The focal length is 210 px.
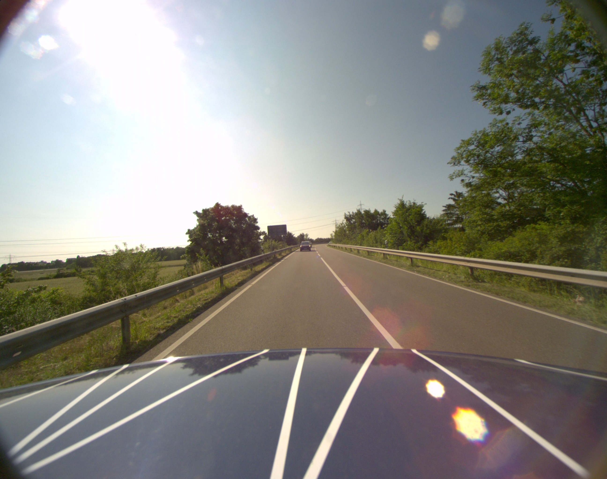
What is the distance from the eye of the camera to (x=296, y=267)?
13.2 meters

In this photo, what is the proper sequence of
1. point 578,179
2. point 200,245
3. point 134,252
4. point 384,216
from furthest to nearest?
point 384,216 → point 200,245 → point 134,252 → point 578,179

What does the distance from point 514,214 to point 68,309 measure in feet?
94.2

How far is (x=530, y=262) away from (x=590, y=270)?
1435mm

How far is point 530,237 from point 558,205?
1.23m

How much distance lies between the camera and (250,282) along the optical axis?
355 inches

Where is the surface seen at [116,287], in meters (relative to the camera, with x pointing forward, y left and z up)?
(8.40, 7.42, -1.78)

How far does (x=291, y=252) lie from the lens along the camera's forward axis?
30.5 m

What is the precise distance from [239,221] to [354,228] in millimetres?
24964

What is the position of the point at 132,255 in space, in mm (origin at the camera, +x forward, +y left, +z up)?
(11297, 9121, -697)

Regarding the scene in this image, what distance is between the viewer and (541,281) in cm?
473

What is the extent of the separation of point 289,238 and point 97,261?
62.1 metres

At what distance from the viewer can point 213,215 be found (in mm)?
19563

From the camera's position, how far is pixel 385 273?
392 inches

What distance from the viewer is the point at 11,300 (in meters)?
5.37

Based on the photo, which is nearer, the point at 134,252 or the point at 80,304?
the point at 80,304

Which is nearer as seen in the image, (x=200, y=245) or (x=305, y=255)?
(x=200, y=245)

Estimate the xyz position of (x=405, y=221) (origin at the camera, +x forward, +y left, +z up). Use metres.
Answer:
(17.50, -8.23, 1.70)

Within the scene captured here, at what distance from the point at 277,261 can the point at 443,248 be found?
37.7 ft

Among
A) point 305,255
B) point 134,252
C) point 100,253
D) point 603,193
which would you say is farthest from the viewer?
point 305,255

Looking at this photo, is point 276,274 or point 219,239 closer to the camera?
point 276,274

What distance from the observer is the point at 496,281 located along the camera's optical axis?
8.30 meters

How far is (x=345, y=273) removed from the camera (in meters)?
10.4
